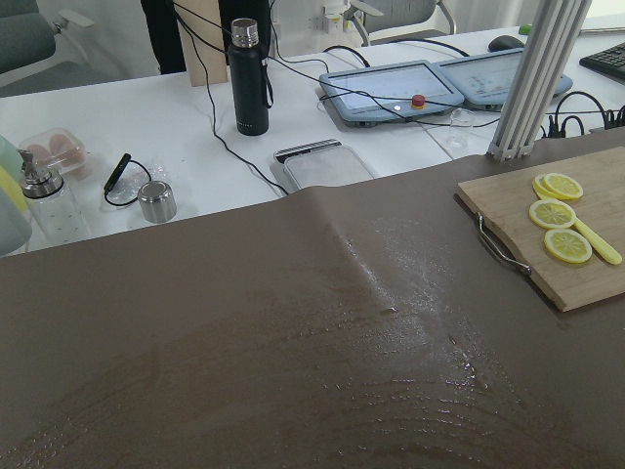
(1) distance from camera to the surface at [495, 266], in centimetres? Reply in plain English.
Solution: Roughly 59.2 cm from the viewpoint.
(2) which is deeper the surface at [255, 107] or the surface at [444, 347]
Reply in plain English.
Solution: the surface at [255, 107]
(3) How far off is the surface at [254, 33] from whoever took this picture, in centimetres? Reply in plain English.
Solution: Estimated at 85.8 cm.
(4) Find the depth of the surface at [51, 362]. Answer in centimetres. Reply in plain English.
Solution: 48.8 cm from the camera.
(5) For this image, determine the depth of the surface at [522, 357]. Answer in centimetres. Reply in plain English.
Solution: It's 50.0 cm away.
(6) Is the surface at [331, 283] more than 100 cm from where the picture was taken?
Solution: no
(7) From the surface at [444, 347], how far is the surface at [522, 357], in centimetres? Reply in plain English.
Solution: Roughly 8.5 cm.
